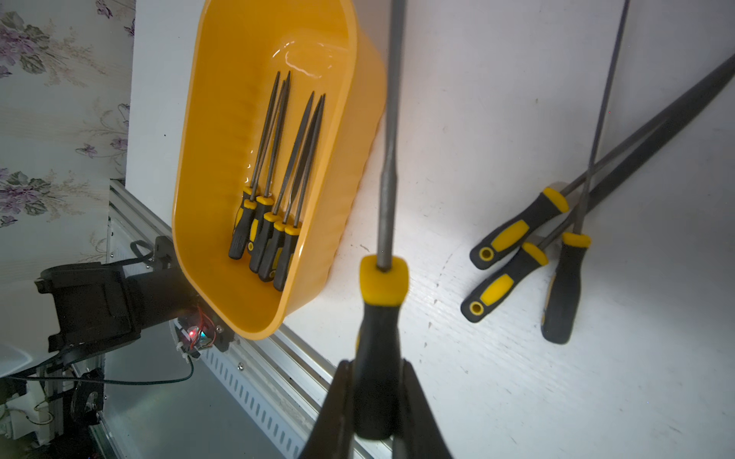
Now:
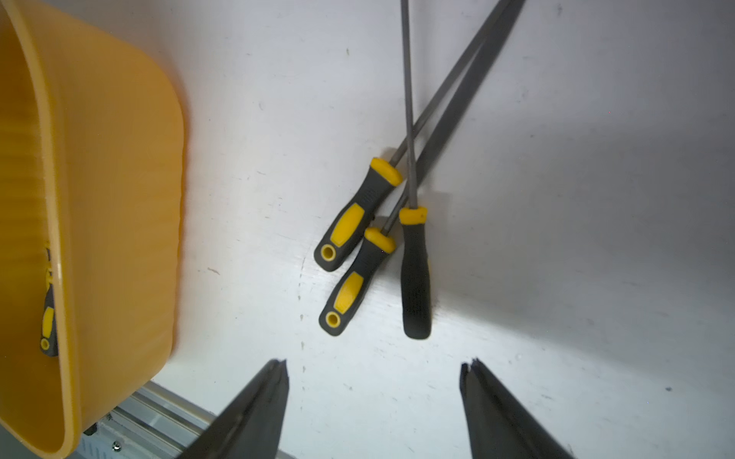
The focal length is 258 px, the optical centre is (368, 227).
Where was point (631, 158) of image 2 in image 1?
out of view
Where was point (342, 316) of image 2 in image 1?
[486, 307]
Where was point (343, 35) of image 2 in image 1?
[536, 88]
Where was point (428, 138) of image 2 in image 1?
[602, 178]
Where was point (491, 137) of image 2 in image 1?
[664, 189]
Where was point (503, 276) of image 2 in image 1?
[650, 308]
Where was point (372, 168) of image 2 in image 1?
[544, 194]
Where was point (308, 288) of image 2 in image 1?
[448, 279]
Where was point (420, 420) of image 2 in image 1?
[530, 416]
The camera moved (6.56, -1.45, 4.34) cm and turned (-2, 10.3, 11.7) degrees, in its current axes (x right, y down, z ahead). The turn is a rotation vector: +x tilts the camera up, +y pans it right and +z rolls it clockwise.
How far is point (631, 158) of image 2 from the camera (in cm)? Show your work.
Same point in image 1: out of view, so can't triangulate
Depth ~ 9.9 cm
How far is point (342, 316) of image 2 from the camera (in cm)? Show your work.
Same point in image 1: (486, 307)
Lens distortion: small
Without the rotation = (486, 307) rotated by (2, -10.3, -11.7) degrees = (445, 273)
Parallax in x = 445 - 342 = 103 px
Pixels from centre = 445 - 368 = 77 px
Depth = (focal length * move right - pixels from centre * move ahead) / parallax = (258 * 6.56 - 77 * 4.34) / 103 = (1692.48 - 334.18) / 103 = 1358.3 / 103 = 13.2 cm
